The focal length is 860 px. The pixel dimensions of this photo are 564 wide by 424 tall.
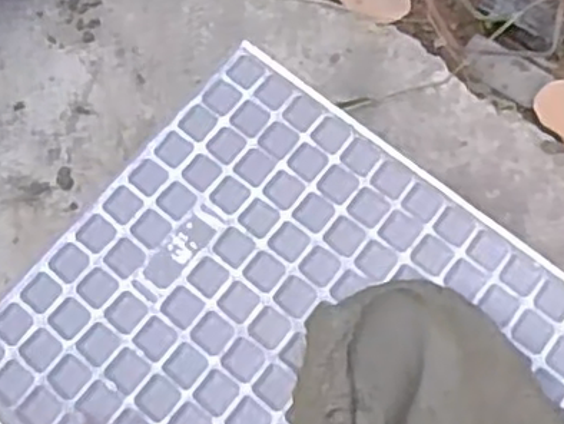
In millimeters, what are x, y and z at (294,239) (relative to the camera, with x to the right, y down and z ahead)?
(7, 18, 575)

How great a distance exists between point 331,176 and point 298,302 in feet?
0.294

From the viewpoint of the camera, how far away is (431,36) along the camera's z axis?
82.0cm

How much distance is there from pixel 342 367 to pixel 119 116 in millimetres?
330

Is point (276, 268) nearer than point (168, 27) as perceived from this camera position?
Yes

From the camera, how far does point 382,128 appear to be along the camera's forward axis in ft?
2.444

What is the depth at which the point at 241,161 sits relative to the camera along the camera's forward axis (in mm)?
590

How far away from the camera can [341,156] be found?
59.4 cm

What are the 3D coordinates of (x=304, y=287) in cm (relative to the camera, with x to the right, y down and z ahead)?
(1.4, 4.8, 56.6)

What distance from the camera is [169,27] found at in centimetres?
76.8

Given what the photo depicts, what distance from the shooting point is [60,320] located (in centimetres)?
55.4

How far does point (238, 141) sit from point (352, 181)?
0.273 ft

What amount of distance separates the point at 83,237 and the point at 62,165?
17.1 cm

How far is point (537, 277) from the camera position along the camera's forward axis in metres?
0.574

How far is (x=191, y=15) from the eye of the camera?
0.775 meters

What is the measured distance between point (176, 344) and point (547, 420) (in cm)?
22.7

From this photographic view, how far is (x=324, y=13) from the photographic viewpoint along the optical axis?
78.0 cm

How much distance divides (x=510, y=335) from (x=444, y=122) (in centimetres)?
25.1

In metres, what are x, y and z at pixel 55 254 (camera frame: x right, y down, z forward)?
(-0.150, 0.028, 0.562)

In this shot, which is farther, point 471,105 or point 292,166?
point 471,105
